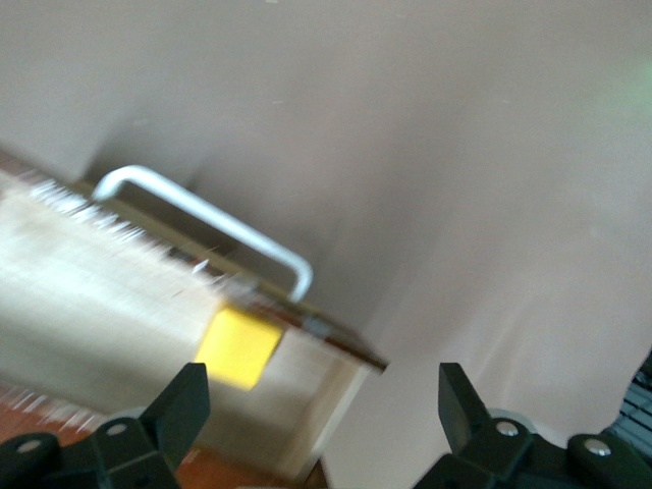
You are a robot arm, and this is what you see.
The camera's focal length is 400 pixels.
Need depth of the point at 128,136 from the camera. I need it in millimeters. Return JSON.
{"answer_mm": 413}
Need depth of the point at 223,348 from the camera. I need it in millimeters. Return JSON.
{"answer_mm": 297}
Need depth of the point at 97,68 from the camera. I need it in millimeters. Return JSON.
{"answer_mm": 401}
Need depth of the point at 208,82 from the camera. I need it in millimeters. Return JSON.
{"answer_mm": 423}
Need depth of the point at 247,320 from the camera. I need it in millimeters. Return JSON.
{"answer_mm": 296}
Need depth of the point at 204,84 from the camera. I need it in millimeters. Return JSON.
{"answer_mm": 422}
